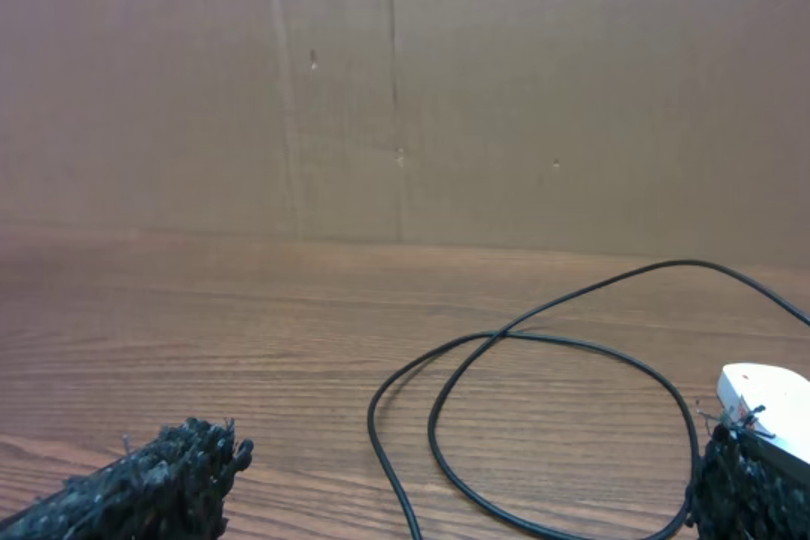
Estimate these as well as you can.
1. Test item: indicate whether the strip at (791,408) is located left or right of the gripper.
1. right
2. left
1
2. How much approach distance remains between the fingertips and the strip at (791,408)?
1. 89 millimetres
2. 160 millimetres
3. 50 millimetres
2
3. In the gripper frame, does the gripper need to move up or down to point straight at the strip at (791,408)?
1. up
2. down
2
